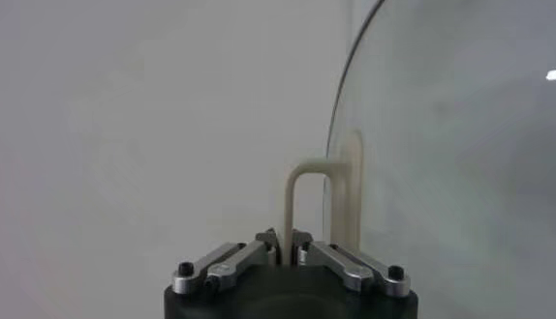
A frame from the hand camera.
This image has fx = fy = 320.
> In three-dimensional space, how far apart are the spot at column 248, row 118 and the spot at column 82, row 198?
33.8 cm
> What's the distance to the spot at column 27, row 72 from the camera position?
53.6 cm
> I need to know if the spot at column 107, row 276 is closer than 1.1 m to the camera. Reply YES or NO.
YES
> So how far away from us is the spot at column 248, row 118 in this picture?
57.4 cm
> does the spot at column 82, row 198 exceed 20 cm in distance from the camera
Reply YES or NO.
YES
